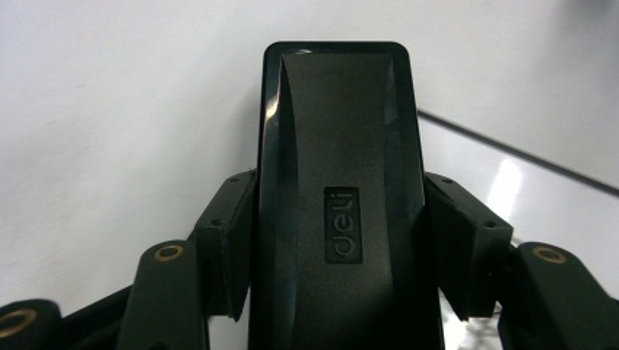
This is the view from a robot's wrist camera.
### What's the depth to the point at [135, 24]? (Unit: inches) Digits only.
6.4

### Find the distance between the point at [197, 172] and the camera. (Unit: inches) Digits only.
5.4

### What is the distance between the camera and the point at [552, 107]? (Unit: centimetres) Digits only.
13.7

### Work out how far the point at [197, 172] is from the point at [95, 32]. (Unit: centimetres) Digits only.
10.0

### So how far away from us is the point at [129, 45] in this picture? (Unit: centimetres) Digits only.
15.9

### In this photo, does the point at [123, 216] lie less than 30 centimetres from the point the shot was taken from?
yep

